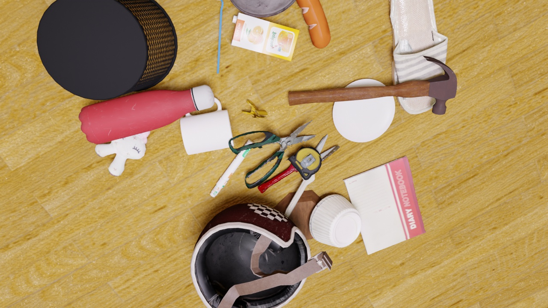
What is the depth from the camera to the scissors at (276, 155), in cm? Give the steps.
Edge pixels: (235, 154), (310, 121)
Physical size parallel to the image plane ≈ 16.9 cm
Size in the image = √((310 - 235)² + (154 - 121)²) = 82 px
Focal length ≈ 390 px
Distance from the camera = focal length · physical size / size in the image = 390 · 16.9 / 82 = 80.4 cm
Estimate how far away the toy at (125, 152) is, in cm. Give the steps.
Edge pixels: (94, 148), (150, 133)
Physical size parallel to the image plane ≈ 11.3 cm
Size in the image = √((150 - 94)² + (148 - 133)²) = 58 px
Distance from the camera = focal length · physical size / size in the image = 390 · 11.3 / 58 = 76.0 cm
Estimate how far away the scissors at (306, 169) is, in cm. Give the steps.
Edge pixels: (326, 135), (287, 216)
Physical size parallel to the image plane ≈ 19.5 cm
Size in the image = √((326 - 287)² + (216 - 135)²) = 90 px
Distance from the camera = focal length · physical size / size in the image = 390 · 19.5 / 90 = 84.5 cm
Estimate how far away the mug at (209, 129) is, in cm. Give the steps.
Edge pixels: (214, 97), (224, 148)
Physical size parallel to the image plane ≈ 10.1 cm
Size in the image = √((224 - 214)² + (148 - 97)²) = 52 px
Distance from the camera = focal length · physical size / size in the image = 390 · 10.1 / 52 = 75.8 cm
